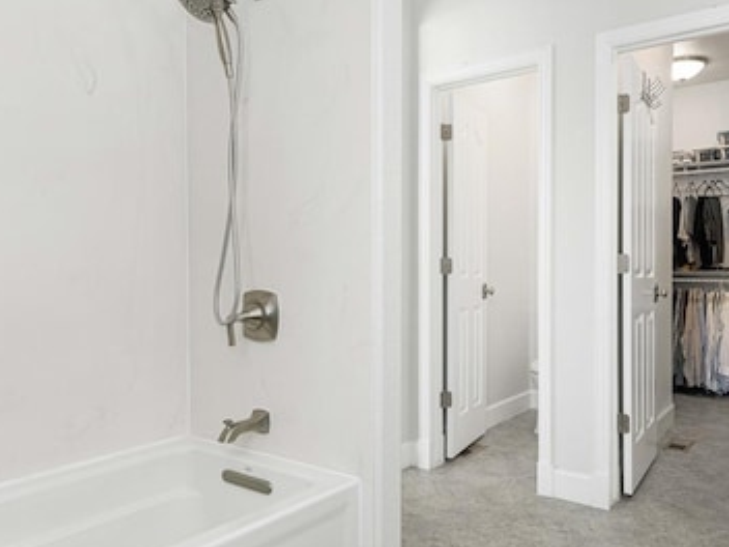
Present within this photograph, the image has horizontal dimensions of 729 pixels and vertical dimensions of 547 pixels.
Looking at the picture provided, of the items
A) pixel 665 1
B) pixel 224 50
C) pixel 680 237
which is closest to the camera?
pixel 224 50

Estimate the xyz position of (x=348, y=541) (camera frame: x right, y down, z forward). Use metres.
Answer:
(-0.04, 0.77, 1.77)

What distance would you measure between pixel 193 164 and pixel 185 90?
0.90ft

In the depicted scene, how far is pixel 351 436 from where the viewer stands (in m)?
1.82

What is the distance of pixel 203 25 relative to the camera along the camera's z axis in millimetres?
2229

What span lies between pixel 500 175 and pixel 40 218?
3005 millimetres

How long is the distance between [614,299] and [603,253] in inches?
8.5

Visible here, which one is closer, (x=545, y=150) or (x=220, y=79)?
(x=220, y=79)

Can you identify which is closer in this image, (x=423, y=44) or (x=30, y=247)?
(x=30, y=247)

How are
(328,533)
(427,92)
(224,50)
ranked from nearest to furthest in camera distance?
(328,533) < (224,50) < (427,92)

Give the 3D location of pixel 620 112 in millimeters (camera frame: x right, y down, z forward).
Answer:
(1190, -745, 2753)

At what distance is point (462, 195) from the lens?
360 centimetres

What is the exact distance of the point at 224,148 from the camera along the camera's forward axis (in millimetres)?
2185

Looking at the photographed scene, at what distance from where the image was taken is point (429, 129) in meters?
3.33

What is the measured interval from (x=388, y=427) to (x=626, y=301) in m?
1.54

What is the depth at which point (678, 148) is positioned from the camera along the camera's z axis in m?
5.83

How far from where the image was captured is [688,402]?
4.77m

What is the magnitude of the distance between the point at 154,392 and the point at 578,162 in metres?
2.05

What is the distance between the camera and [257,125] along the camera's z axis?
207 centimetres

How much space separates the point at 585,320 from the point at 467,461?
1177 millimetres

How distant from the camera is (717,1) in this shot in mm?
2392

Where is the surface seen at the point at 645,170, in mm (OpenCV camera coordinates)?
(1433, -522, 3011)

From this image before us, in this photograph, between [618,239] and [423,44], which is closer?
[618,239]
